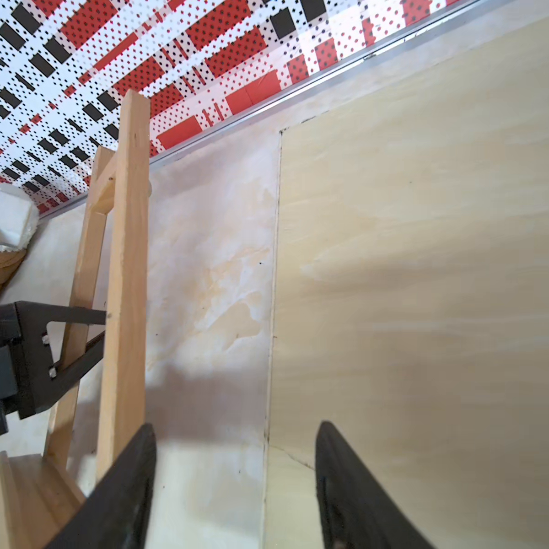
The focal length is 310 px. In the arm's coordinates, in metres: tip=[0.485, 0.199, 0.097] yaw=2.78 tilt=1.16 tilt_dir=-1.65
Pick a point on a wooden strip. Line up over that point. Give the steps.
Wooden strip: at (127, 187)
Where the gripper would land: (319, 468)
Error right in the image ≈ -0.051 m
Error up in the image ≈ 0.116 m
Image right, in the arm's axes = (cos(yaw), sin(yaw)) = (cos(2.78), sin(2.78)) = (-0.935, 0.354)
Image up, in the arm's axes = (-sin(yaw), cos(yaw)) = (-0.354, -0.935)
Move = error right * image right + error up * image up = -0.051 * (-0.935, 0.354) + 0.116 * (-0.354, -0.935) = (0.007, -0.127) m
New position = tip + move = (0.485, 0.199) + (0.007, -0.127) = (0.492, 0.072) m
Length of the move = sqrt(0.007^2 + (-0.127)^2) = 0.127 m
Lined up before moving (within 0.02 m)? 0.127 >= 0.02, so no
